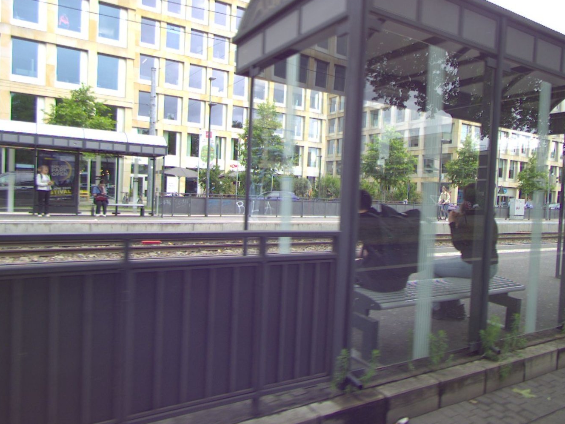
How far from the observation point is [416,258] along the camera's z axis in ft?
9.66

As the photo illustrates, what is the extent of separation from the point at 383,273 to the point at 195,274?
288 cm

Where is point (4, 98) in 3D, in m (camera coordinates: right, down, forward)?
(-19.30, -7.53, 28.51)

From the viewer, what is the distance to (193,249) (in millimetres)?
10655

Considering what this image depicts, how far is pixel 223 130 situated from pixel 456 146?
98.1 feet

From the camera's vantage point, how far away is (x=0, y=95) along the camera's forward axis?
28.4 metres

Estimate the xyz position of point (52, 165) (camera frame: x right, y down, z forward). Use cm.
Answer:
(-816, -158, 1468)

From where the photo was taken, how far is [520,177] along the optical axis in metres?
54.2

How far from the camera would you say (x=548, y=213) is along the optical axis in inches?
1288

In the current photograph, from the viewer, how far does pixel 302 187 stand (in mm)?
44966

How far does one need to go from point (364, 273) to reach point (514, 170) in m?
67.6

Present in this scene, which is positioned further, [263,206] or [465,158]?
[465,158]

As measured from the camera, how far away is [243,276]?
5.42 metres

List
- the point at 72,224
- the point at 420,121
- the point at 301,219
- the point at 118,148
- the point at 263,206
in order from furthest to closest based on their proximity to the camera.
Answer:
1. the point at 263,206
2. the point at 301,219
3. the point at 118,148
4. the point at 72,224
5. the point at 420,121

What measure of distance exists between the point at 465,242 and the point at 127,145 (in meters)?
12.8

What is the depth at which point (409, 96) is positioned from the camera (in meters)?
5.14

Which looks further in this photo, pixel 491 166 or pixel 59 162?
pixel 59 162

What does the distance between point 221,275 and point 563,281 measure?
3715mm

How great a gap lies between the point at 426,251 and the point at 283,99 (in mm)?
1510

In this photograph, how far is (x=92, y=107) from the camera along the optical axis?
25.5 metres

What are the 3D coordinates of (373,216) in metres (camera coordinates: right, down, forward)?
(0.72, 0.04, 3.36)

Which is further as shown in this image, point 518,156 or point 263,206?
point 518,156

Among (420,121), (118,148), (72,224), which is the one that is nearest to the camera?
(420,121)
